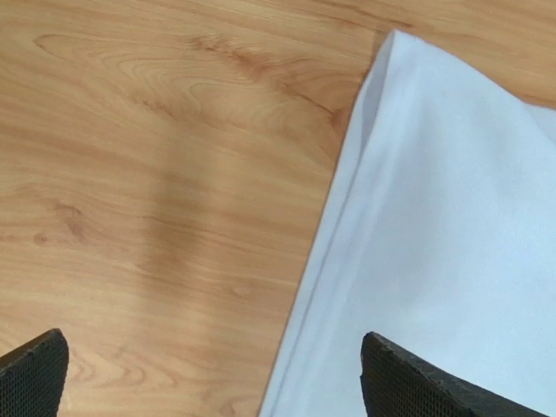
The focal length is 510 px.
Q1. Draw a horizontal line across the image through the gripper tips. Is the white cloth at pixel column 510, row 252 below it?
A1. no

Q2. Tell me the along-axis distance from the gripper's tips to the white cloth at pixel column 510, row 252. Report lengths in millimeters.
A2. 126 millimeters

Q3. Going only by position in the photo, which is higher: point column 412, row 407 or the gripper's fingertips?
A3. the gripper's fingertips

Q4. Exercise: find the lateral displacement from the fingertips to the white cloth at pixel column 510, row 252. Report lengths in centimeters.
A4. right 17.6 centimeters

